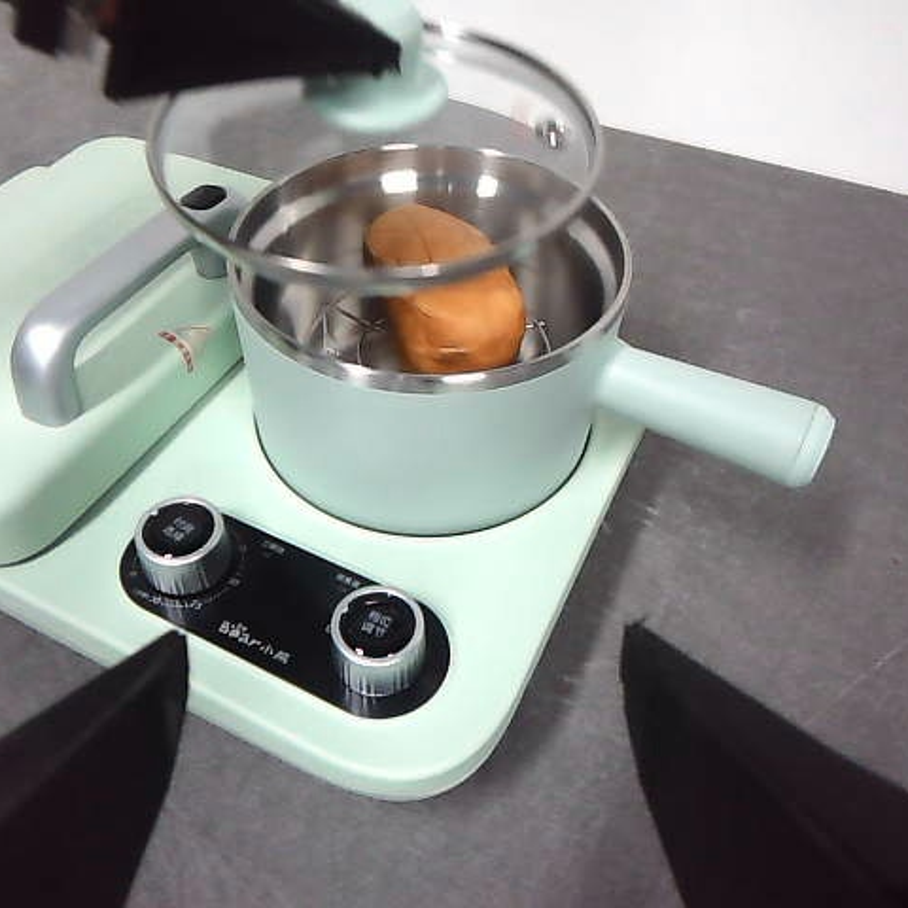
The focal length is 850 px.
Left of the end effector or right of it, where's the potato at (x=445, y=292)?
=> Right
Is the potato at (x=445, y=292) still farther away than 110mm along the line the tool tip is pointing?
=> Yes
